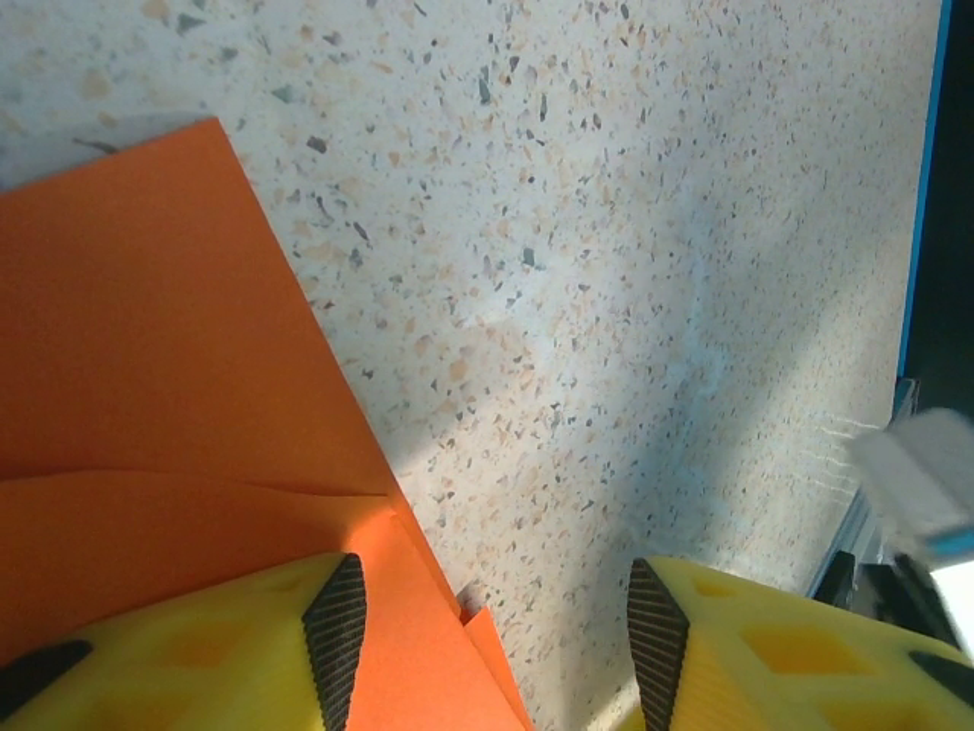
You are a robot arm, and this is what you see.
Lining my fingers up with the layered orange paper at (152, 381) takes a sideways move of 4.1 cm to the left.
